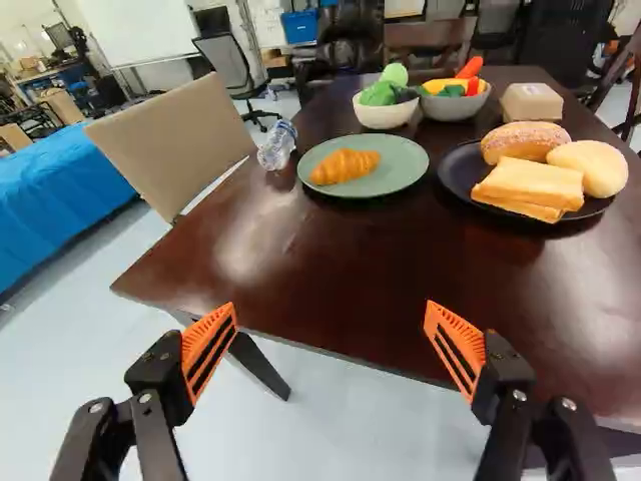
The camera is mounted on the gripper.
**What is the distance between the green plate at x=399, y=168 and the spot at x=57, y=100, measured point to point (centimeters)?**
638.2

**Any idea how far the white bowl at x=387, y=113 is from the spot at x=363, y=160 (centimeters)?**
20.8

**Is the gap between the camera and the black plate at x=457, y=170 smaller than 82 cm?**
Yes.

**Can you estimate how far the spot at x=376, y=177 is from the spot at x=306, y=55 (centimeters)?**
326.9

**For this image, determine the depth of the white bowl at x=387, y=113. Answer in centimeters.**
56.7

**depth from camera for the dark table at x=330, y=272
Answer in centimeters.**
31.6

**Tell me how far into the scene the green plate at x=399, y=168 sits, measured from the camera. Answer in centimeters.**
46.5

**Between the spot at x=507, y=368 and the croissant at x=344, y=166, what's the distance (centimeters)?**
39.2

